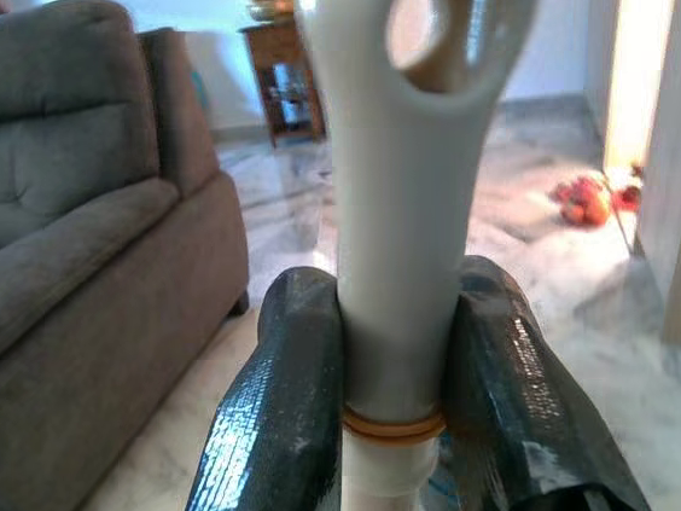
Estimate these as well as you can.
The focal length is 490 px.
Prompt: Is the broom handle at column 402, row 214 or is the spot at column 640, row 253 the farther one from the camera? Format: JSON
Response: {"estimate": "spot at column 640, row 253"}

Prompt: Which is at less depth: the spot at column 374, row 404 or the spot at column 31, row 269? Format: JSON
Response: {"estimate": "spot at column 374, row 404"}

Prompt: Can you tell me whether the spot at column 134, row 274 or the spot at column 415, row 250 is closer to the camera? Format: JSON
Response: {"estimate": "spot at column 415, row 250"}

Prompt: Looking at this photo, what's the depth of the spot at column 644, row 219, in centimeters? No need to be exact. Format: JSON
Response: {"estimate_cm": 132}

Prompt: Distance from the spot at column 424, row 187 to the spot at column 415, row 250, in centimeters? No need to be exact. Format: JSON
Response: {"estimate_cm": 1}

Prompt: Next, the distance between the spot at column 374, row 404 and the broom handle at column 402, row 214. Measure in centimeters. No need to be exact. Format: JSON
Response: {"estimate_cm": 4}

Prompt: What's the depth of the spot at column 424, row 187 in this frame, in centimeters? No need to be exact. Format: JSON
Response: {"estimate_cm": 7}

